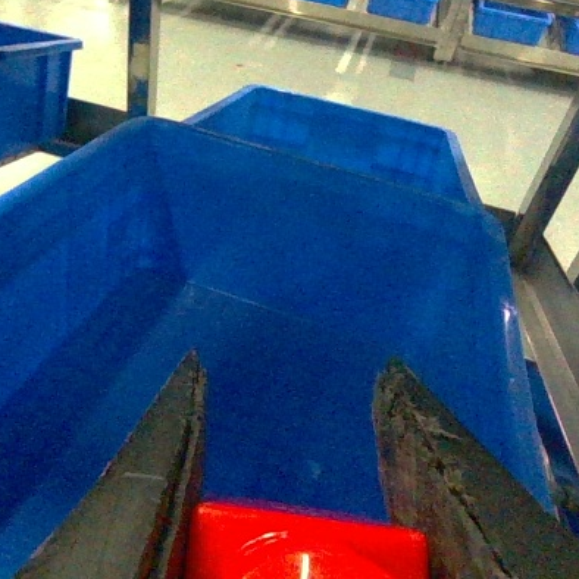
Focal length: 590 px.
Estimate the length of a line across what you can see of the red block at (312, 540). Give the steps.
Real span ≈ 3.2 cm
Endpoints: (190, 540), (426, 540)
Span in pixels = 426 − 190 = 236 px
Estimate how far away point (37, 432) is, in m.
0.420
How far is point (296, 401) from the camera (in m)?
0.495
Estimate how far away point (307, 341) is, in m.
0.562
